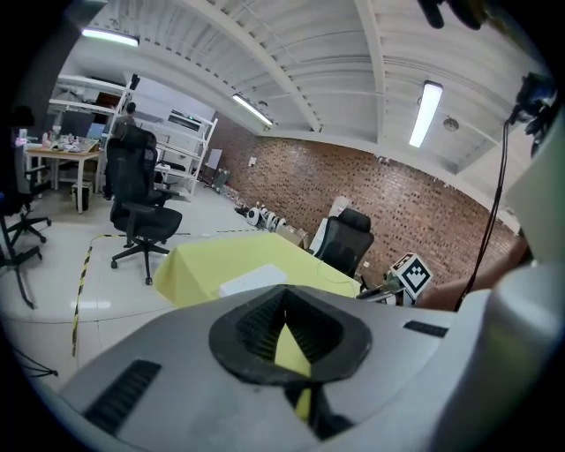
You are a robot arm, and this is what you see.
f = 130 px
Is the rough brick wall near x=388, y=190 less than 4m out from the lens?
Yes.
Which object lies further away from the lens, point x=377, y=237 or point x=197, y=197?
point x=197, y=197
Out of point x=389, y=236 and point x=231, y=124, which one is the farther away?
point x=231, y=124
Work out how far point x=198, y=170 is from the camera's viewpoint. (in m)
2.53
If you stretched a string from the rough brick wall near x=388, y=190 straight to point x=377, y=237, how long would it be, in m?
0.91
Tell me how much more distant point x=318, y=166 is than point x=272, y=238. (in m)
2.05
